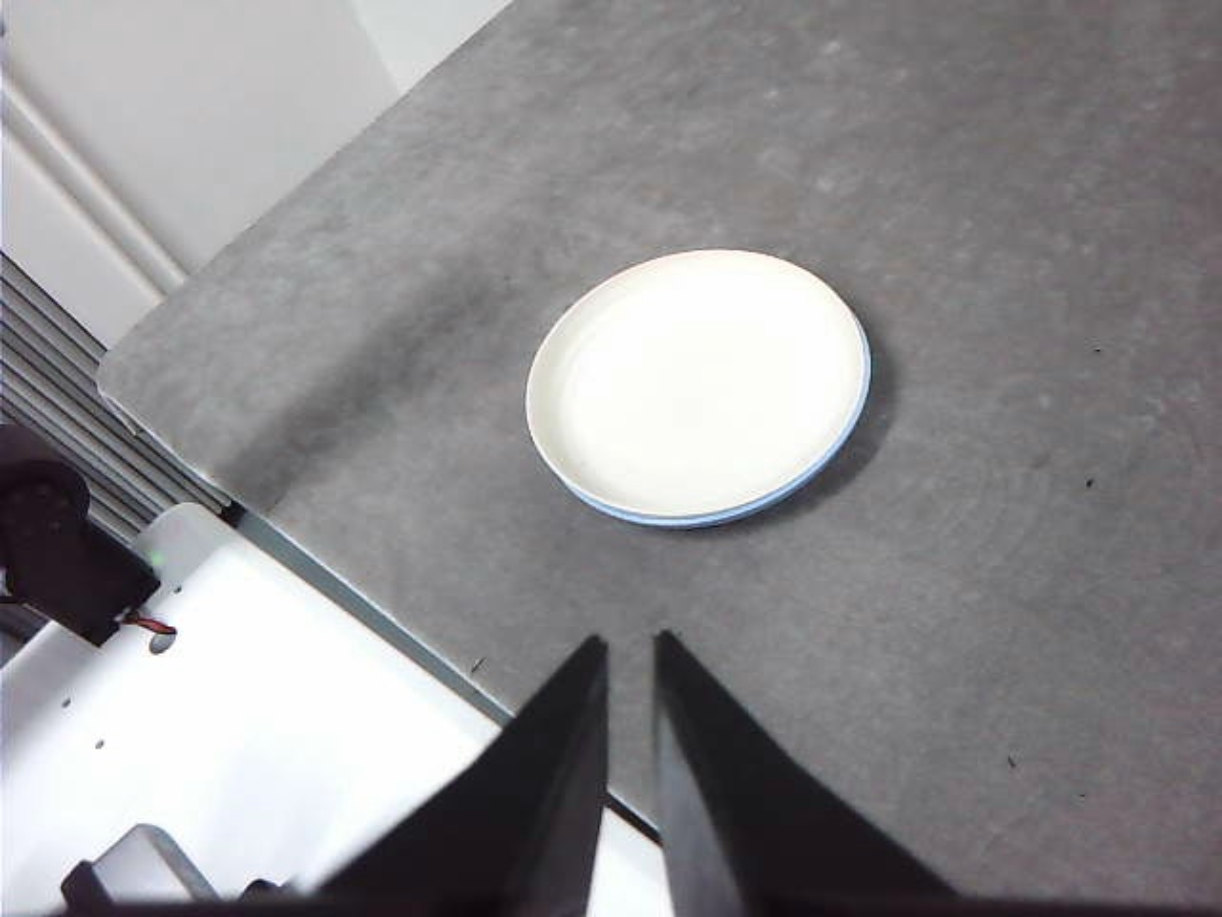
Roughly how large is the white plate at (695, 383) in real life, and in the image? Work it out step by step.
True size ≈ 19.6 cm
Edges: (583, 501), (810, 274)
Apparent size = √((810 − 583)² + (501 − 274)²) = 321 px
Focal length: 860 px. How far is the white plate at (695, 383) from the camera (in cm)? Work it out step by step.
Depth = focal length × true size / apparent size = 860 × 19.6 / 321 = 52.5 cm
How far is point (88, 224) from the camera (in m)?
1.301
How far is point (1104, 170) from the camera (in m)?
0.544
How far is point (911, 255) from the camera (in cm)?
55.2
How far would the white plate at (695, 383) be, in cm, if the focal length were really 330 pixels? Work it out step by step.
Depth = focal length × true size / apparent size = 330 × 19.6 / 321 = 20.1 cm
